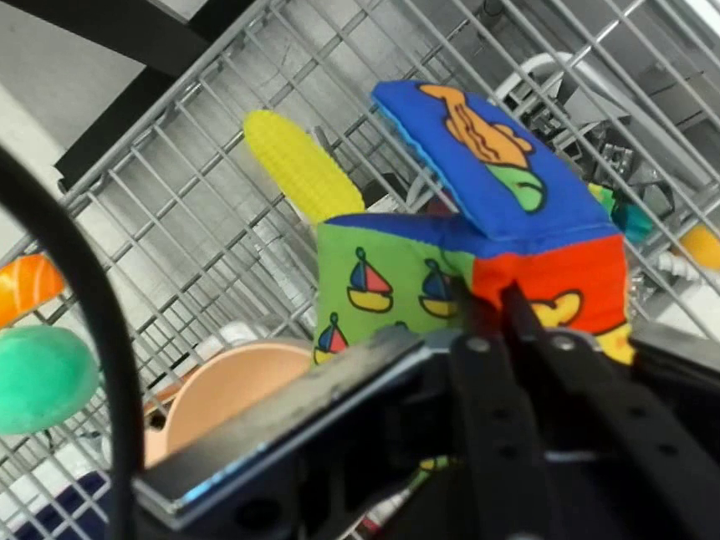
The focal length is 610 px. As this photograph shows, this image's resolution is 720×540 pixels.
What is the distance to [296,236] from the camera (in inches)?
39.85

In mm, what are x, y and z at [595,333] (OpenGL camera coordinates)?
(64, -17, -164)

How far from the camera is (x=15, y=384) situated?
35.1 centimetres

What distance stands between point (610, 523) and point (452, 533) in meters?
0.02

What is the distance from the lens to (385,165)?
102.0 cm

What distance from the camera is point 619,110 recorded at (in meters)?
0.81

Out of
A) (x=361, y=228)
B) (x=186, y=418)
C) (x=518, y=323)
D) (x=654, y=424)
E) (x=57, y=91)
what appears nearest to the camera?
(x=654, y=424)

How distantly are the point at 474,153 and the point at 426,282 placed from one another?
4.2cm

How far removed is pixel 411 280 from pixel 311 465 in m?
0.10

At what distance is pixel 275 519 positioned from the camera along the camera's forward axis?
0.09m

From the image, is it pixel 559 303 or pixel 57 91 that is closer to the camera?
pixel 559 303

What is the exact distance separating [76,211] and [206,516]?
0.38 meters

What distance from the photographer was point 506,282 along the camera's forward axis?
0.16 metres

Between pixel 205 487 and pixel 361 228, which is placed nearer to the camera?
pixel 205 487

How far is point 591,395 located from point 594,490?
0.02 meters

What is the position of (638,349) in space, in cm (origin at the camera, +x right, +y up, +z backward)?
(5.8, -1.7, -12.6)

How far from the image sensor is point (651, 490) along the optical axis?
0.267ft

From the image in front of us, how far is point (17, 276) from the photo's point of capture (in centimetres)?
37.6

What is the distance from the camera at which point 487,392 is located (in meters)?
0.11

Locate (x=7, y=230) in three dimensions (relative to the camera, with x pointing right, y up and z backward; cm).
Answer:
(-64.9, 7.4, -116.2)

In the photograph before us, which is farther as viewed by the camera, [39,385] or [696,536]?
[39,385]

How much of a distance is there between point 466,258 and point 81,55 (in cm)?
112.7

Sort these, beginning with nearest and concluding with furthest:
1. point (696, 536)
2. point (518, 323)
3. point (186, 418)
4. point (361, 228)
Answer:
point (696, 536) → point (518, 323) → point (361, 228) → point (186, 418)
